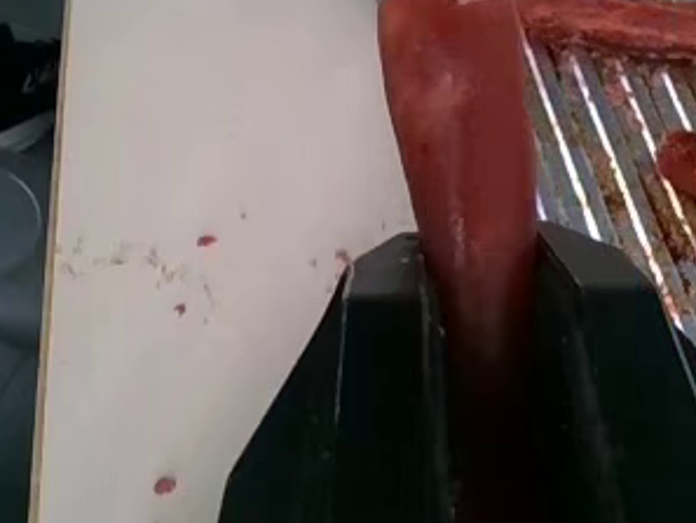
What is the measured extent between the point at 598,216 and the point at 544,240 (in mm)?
177

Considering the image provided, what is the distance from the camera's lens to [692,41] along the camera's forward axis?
0.255 meters

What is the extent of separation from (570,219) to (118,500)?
0.143 metres

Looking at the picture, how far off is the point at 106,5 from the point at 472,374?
10.61 inches

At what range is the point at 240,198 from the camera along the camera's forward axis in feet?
0.927

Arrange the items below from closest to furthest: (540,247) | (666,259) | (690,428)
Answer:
(690,428)
(540,247)
(666,259)

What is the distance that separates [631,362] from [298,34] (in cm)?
24.7

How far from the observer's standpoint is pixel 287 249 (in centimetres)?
27.4

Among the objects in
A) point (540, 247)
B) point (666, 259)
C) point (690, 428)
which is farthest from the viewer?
point (666, 259)

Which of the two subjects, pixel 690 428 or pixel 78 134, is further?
pixel 78 134

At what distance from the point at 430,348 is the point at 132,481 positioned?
0.666ft

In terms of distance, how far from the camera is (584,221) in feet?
0.840

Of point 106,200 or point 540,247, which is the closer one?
point 540,247

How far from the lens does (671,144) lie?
0.247m

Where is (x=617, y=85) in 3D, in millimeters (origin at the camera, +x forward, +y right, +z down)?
(267, 80, -52)

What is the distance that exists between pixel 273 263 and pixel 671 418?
214 millimetres

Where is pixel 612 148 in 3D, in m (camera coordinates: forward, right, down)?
(0.261, 0.076, -0.032)

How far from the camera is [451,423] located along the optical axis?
0.085 m

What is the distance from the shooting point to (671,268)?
0.247 metres

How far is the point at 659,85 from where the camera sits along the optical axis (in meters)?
0.265

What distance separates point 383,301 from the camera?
80 mm

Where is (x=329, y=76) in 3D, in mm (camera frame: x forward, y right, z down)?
(291, -6, -58)

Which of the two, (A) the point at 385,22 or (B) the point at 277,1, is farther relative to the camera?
(B) the point at 277,1
